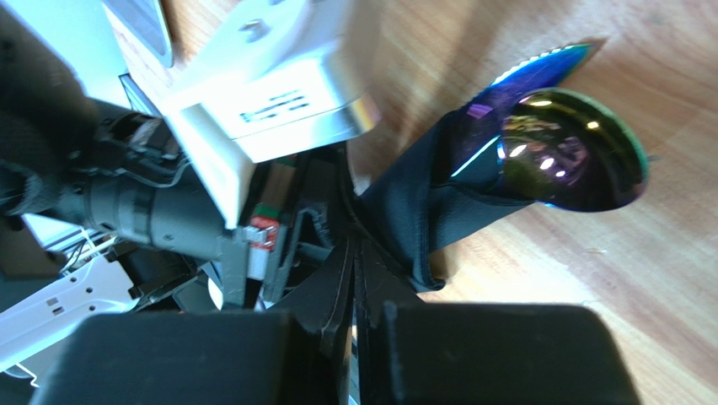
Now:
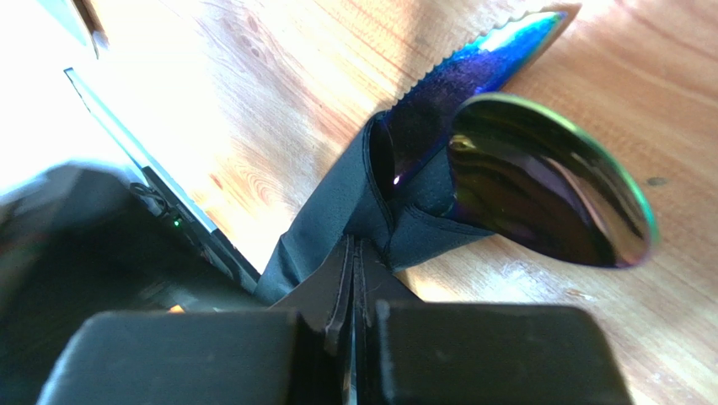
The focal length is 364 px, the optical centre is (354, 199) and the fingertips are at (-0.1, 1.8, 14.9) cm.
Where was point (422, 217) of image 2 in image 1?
[470, 196]
